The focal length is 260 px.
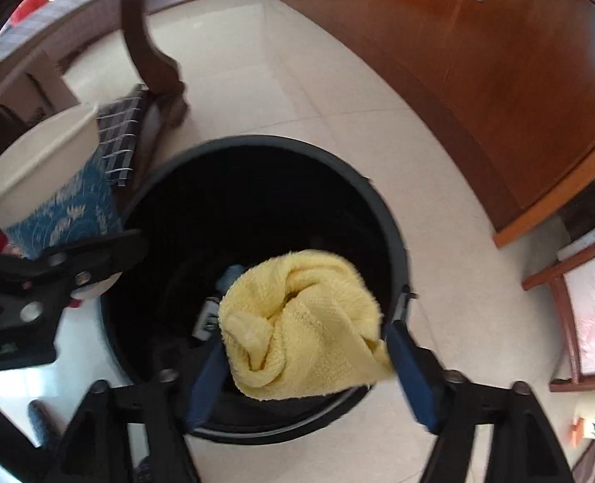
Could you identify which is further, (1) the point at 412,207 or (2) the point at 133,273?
(1) the point at 412,207

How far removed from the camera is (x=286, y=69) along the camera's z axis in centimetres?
68.7

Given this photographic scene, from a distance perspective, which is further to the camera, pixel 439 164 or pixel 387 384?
pixel 439 164

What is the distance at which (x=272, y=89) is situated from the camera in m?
0.633

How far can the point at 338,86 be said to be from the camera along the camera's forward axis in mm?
647

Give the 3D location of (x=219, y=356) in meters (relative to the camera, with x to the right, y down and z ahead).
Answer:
(-0.031, 0.044, 0.090)

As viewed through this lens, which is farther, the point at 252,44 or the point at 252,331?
the point at 252,44

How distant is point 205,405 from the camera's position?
2.79 inches

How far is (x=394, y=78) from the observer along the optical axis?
62.4cm

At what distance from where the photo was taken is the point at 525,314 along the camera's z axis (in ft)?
1.249

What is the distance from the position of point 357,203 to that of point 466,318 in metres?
0.362

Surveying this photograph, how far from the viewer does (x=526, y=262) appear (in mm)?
432

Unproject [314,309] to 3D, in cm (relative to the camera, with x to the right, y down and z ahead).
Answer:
(0.7, 2.7, 10.0)

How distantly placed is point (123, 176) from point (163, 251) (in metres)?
0.241

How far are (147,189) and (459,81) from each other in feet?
2.001

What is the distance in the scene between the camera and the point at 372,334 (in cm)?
10.2

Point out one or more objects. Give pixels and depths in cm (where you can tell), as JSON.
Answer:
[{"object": "brown wooden cabinet", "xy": [514, 72]}, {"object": "black bin", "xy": [373, 203], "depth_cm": 19.1}]

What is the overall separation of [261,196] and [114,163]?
332 millimetres
